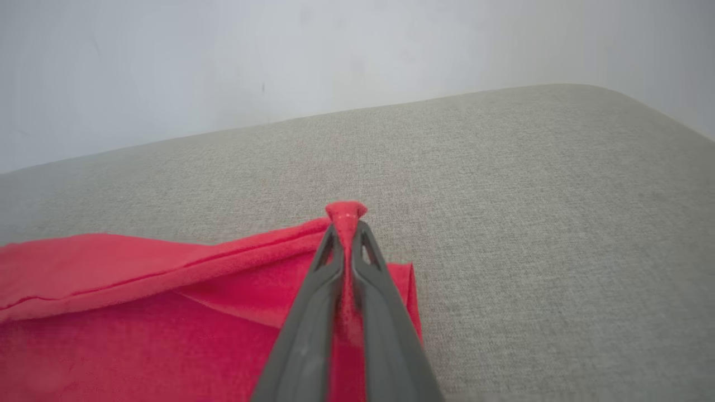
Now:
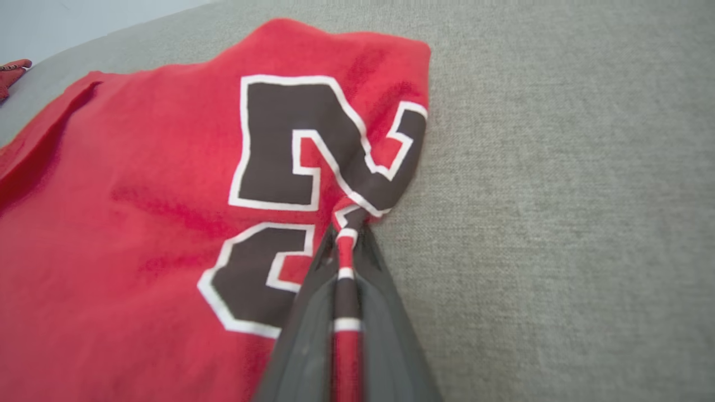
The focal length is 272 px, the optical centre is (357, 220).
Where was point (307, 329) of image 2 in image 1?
on the gripper
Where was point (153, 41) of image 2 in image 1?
[73, 185]
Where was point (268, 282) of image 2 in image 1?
out of view
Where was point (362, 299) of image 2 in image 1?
on the gripper
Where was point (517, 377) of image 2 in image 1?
out of view
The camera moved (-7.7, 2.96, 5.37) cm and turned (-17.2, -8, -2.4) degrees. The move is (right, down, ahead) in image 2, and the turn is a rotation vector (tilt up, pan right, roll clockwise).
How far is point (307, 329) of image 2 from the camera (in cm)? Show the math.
Match in image 1: it moves with the camera, so can't triangulate
Depth ≈ 6.4 cm
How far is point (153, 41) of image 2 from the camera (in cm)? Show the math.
Match in image 1: (73, 185)
Lens distortion: too large to triangulate
Depth ≈ 25.2 cm
